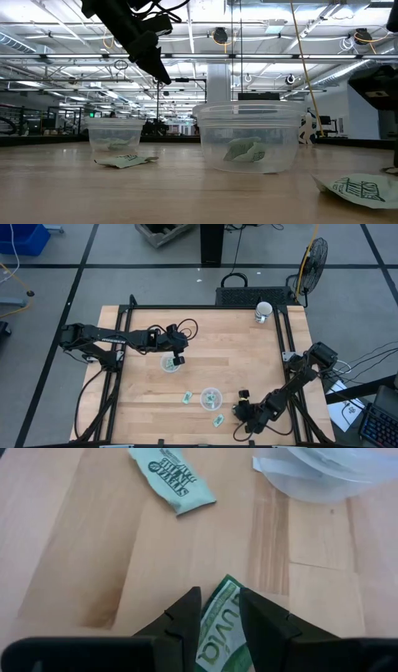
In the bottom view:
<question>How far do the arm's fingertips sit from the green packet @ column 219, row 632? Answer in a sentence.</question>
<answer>The green packet @ column 219, row 632 sits 0.7 inches from the gripper's fingertips.</answer>
